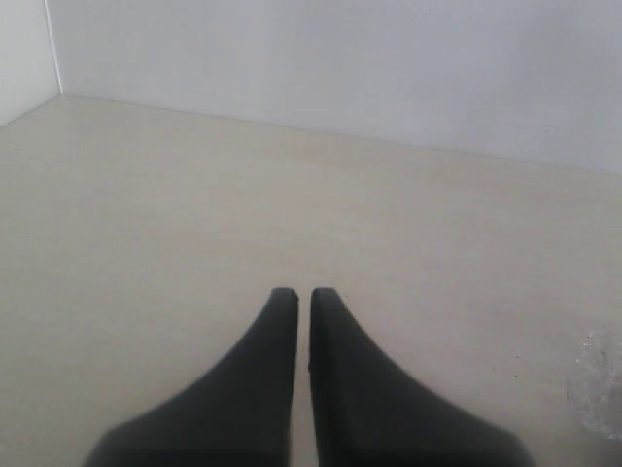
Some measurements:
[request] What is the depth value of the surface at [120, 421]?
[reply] 31.0 centimetres
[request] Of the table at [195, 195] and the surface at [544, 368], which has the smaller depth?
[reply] The surface at [544, 368]
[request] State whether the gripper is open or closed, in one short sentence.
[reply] The gripper is almost fully closed, with just a narrow gap between its fingertips.
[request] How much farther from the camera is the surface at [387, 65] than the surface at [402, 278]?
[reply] 18.8 centimetres
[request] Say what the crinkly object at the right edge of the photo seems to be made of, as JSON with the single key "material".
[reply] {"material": "clear plastic or glass"}
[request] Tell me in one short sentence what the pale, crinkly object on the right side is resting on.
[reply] It appears to be resting on the flat beige surface.
